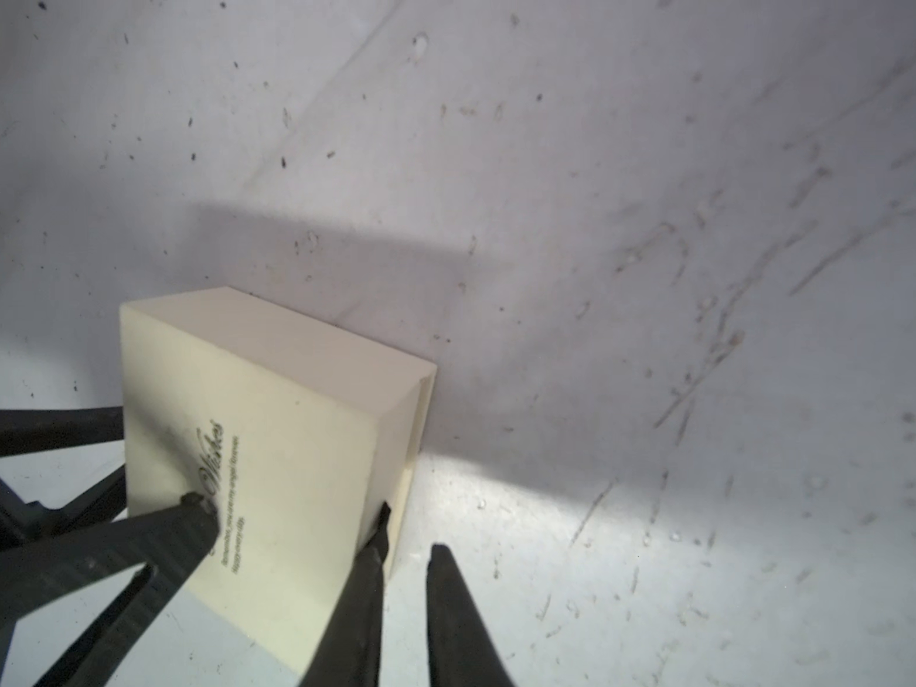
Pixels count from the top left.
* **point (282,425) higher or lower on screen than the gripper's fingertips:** higher
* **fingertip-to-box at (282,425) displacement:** left: 1.1 in; up: 1.3 in; forward: 0.4 in
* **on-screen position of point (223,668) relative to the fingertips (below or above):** below
